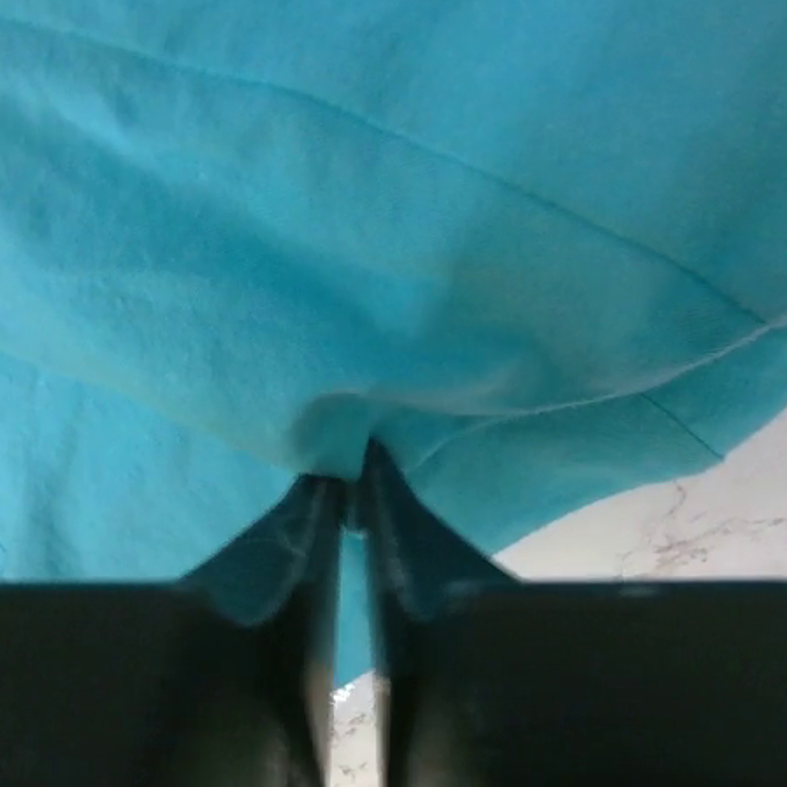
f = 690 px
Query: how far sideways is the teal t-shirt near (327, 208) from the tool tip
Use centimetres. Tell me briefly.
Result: Something like 0.3 cm left.
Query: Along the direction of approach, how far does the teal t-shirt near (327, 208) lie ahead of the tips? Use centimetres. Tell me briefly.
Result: Still 0.8 cm.
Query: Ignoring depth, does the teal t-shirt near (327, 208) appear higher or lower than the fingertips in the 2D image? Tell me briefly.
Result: In the 2D image, the teal t-shirt near (327, 208) appears higher than the fingertips.
